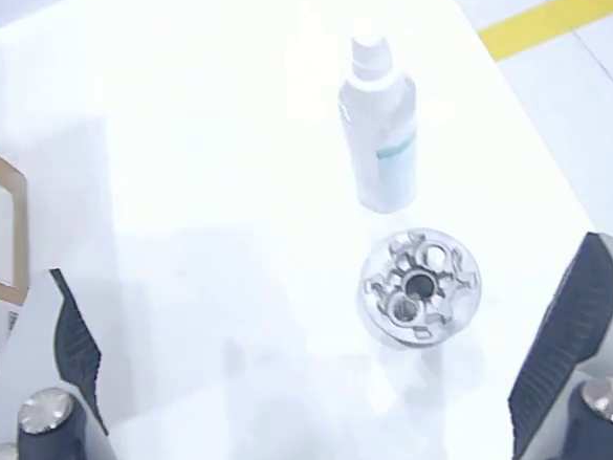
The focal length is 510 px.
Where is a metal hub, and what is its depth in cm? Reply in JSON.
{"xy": [417, 282], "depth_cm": 24.4}
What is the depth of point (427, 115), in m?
0.333
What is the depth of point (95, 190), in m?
0.354
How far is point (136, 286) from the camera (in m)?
0.323
